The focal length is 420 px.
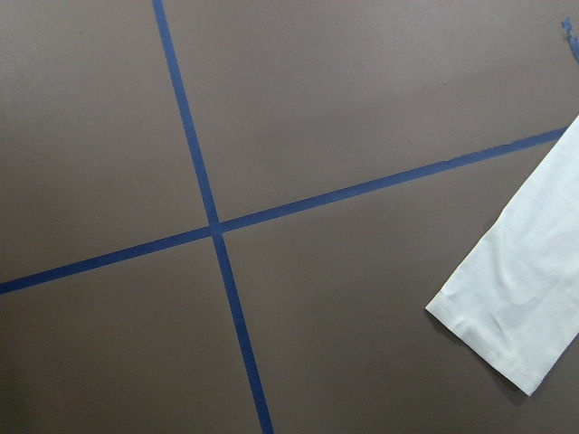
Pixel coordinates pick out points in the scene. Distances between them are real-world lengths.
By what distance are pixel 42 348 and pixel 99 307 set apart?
0.201ft

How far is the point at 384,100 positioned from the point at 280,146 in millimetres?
113

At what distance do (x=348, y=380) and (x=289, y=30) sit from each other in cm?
34.4

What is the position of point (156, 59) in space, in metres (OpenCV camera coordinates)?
(-0.132, -0.160, 0.419)

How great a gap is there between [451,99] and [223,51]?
23.3 cm

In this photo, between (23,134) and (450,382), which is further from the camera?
(23,134)

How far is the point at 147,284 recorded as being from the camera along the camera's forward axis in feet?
1.275

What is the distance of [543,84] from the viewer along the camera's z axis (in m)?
0.422

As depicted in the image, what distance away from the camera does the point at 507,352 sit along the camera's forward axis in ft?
1.260

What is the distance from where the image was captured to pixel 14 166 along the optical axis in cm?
40.2

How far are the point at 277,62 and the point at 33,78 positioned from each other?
0.791 feet

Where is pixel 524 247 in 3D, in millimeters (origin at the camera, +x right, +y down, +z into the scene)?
(222, 26, 398)

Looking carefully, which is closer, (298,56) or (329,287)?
(329,287)

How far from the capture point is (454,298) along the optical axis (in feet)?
1.280

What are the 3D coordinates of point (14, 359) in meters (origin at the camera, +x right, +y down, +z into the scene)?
(-0.249, 0.126, 0.377)

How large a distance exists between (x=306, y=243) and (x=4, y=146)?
305 mm

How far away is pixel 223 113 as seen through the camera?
1.354ft

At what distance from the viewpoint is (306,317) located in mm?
387

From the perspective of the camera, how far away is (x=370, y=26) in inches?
16.84

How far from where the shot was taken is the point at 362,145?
41.1 centimetres

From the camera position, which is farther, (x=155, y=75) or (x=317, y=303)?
(x=155, y=75)
